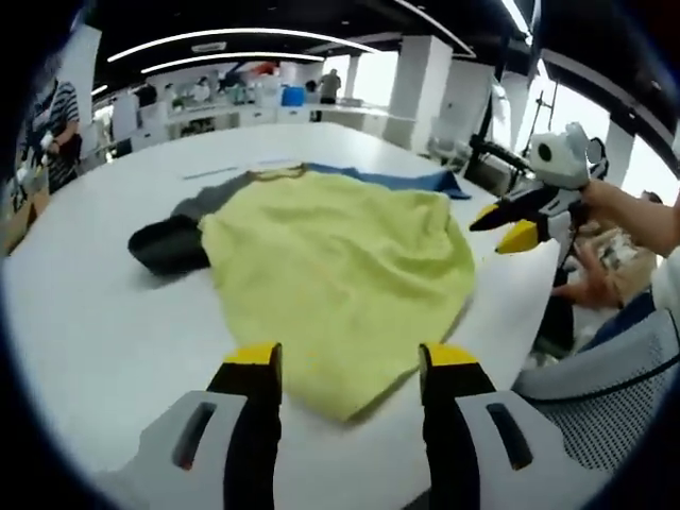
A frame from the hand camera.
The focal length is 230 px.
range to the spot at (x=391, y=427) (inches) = 4.5
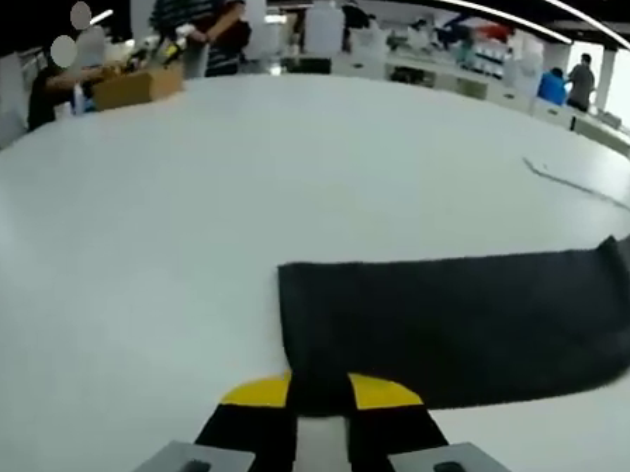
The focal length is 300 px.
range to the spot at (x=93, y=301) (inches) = 6.4
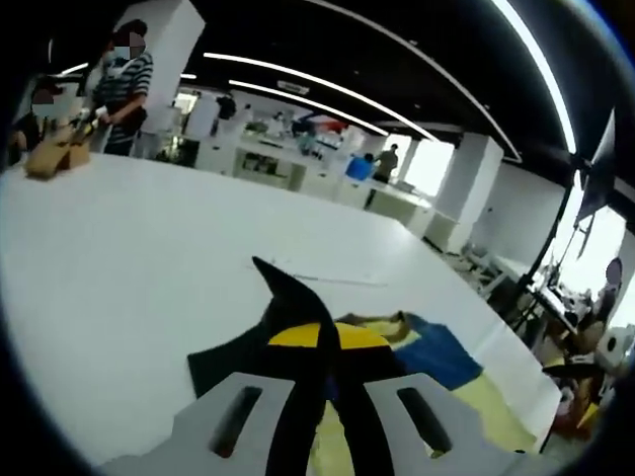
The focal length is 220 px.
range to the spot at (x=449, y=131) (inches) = 143.1
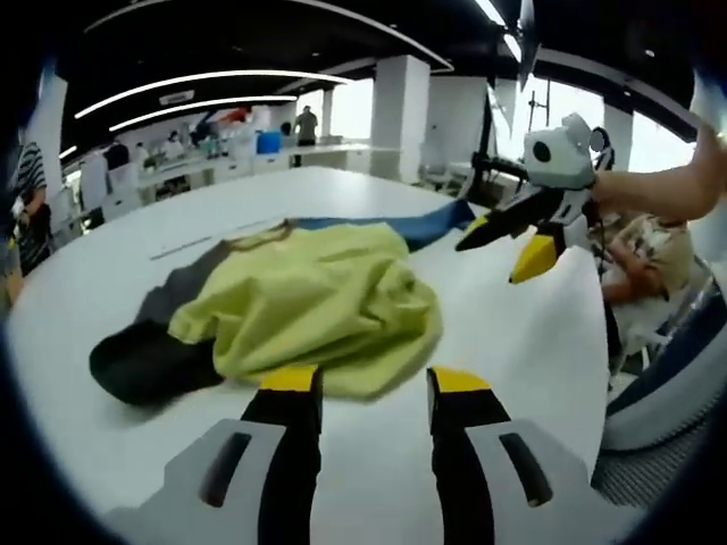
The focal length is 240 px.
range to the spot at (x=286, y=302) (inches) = 6.3
